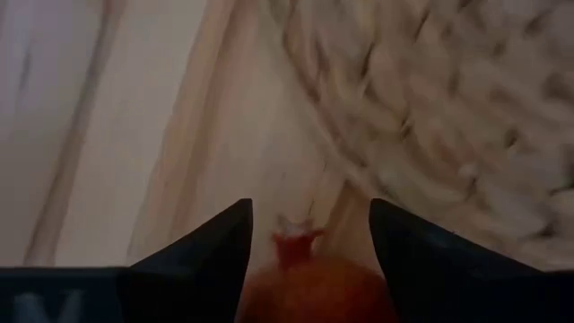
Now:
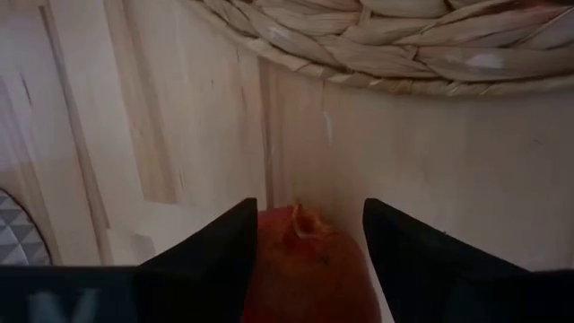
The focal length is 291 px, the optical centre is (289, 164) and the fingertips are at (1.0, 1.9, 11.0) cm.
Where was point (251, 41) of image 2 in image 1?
[355, 169]
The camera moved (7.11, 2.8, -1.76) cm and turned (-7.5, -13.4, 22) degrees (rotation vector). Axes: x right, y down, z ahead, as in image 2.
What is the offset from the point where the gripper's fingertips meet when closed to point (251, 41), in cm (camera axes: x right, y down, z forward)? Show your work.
In image 1: (355, 169)
Lens distortion: small
With the camera's turn undone = (355, 169) rotated by (7.5, 13.4, -22) degrees = (421, 89)
Shift in x = 421 - 251 = 170 px
Pixels from centre = 421 - 289 = 132 px
Depth = (focal length * move right - pixels from centre * move ahead) / shift = (291 * 7.11 - 132 * (-1.76)) / 170 = (2069.01 - (-232.32)) / 170 = 2301.33 / 170 = 13.5 cm
Right of the camera = (x - centre x) * depth / focal length = (251 - 289) * 13.5 / 291 = -1.8 cm
Down from the camera = (y - centre y) * depth / focal length = (41 - 164) * 13.5 / 291 = -5.7 cm
Offset = (right, down, depth) - fingertips = (-1.8, -5.7, 13.5) - (1.0, 1.9, 11.0) = (-2.8, -7.6, 2.5) cm
If I closed now, would that point be between the fingertips? no
